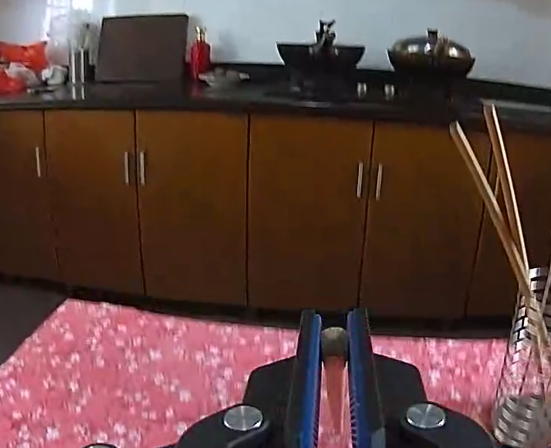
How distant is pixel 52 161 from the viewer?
1515 mm

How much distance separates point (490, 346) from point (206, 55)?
1.668 meters

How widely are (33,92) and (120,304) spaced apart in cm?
90.3

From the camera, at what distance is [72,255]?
1631 mm

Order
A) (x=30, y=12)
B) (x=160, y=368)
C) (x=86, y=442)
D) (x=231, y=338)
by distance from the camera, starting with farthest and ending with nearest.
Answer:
1. (x=30, y=12)
2. (x=231, y=338)
3. (x=160, y=368)
4. (x=86, y=442)

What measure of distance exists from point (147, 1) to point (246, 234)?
1.129 meters

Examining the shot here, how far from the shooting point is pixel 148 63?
1.833 metres

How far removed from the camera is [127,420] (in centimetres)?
33.4

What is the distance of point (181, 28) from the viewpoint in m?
1.802

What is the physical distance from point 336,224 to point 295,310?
33.6cm

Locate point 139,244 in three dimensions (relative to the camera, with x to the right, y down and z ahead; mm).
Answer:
(-463, 71, 1573)

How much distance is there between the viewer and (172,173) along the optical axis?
1.468m

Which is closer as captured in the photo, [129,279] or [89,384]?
[89,384]

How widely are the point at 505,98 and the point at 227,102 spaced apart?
45.51 inches

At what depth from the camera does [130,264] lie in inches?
63.26

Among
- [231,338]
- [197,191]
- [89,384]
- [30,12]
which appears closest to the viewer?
[89,384]

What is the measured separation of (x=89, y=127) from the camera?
1456 mm

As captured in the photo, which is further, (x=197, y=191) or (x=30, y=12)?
(x=30, y=12)

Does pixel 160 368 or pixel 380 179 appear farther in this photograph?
pixel 380 179

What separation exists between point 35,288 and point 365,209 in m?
1.267

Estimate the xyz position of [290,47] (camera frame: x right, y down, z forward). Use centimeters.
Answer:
(4.0, -57.4, 148.5)

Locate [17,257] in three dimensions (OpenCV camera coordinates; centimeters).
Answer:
(-102.4, 13.9, 168.3)

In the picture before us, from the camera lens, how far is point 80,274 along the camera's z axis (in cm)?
165.7
